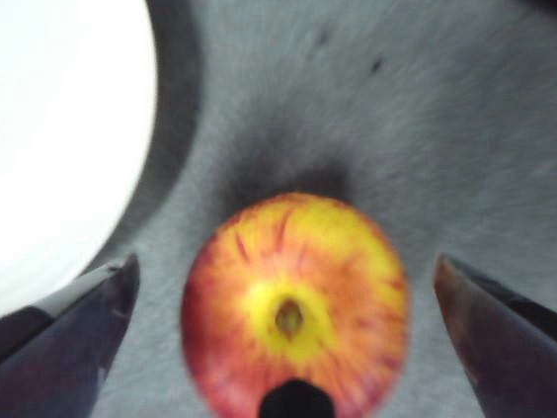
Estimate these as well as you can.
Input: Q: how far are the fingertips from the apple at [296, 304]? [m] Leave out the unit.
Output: 0.018
